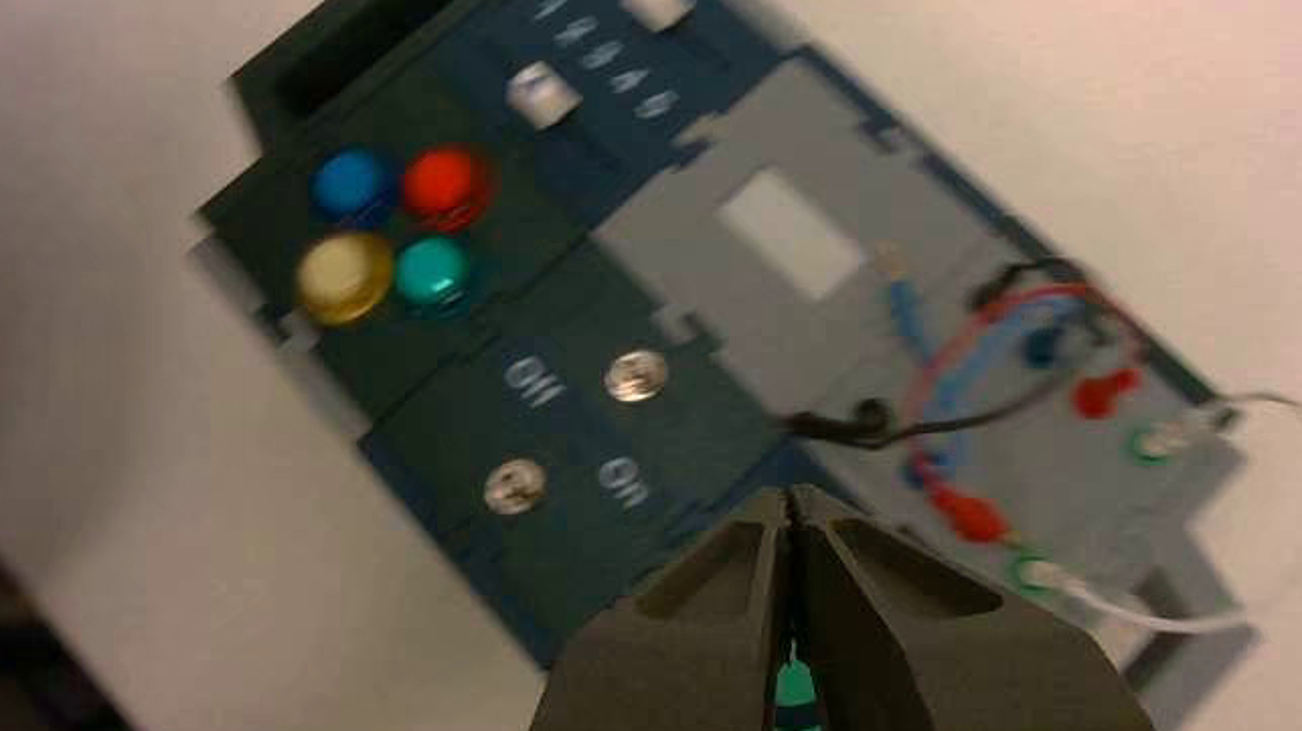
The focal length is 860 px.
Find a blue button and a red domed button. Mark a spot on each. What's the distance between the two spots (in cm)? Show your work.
Blue button: at (355, 177), depth ≈ 29.8 cm
Red domed button: at (444, 187), depth ≈ 29.5 cm
Difference in the image plane ≈ 3.3 cm
Depth difference = 29.8 − 29.5 = 0.3 cm
Total distance = √(difference in the image plane² + depth difference²) = √(3.3² + 0.3²) = 3.3 cm
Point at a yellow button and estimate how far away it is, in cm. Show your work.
Location: (349, 262)
Edges: (296, 278), (391, 278)
Size in pixels = 391 − 296 = 95 px
Physical size ≈ 3.1 cm
Distance = focal length × physical size / size in pixels = 860 × 3.1 / 95 = 28.1 cm
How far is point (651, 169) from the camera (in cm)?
30.3
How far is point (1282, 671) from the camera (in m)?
0.33
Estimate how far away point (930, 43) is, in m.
0.41
